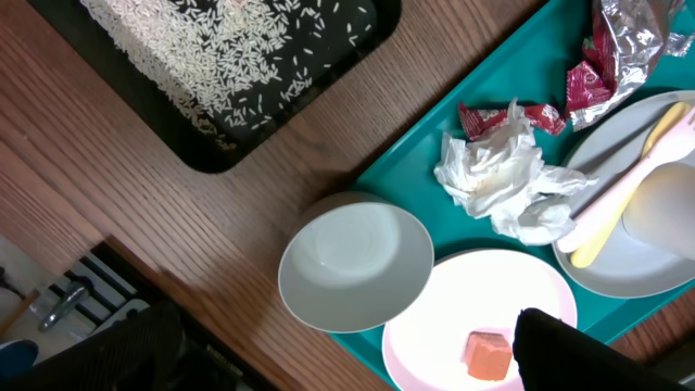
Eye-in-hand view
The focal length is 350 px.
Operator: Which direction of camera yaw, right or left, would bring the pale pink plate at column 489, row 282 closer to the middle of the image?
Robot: Right.
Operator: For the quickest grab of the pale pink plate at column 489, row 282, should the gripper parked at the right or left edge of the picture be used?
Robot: Right.
